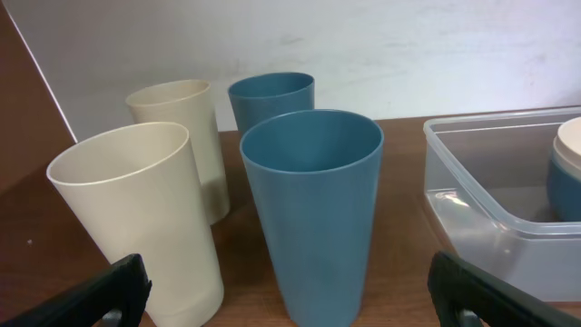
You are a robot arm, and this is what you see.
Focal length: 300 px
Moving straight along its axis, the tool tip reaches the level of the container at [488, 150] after 25.5 cm.
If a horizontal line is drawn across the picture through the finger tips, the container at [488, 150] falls above it.
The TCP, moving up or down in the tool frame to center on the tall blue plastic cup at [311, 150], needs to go 2.3 cm down.
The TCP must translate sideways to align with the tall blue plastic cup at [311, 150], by 1.7 cm right.
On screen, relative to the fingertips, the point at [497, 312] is lower.
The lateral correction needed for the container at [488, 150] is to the right.
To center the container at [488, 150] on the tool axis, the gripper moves 23.9 cm right and 6.8 cm down.
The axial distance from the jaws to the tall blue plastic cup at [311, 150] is 15.0 cm.
